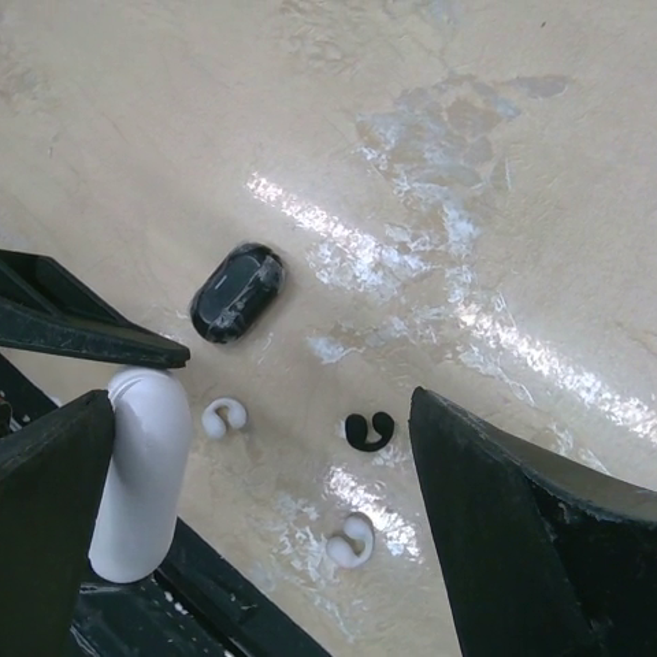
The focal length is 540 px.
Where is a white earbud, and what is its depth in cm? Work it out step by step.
Pixel: (215, 427)
Endpoints: (202, 426), (243, 406)
Size in pixels = √((243 − 202)² + (426 − 406)²) = 46 px
Real size ≈ 2.7 cm
Depth = focal length × real size / size in pixels = 540 × 2.7 / 46 = 31.7 cm
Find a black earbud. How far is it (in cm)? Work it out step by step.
Pixel: (355, 424)
Endpoints: (345, 432), (393, 432)
Size in pixels = 393 − 345 = 48 px
Real size ≈ 2.6 cm
Depth = focal length × real size / size in pixels = 540 × 2.6 / 48 = 29.2 cm
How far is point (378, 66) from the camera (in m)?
0.327
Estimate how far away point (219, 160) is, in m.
0.356
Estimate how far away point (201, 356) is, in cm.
34.5
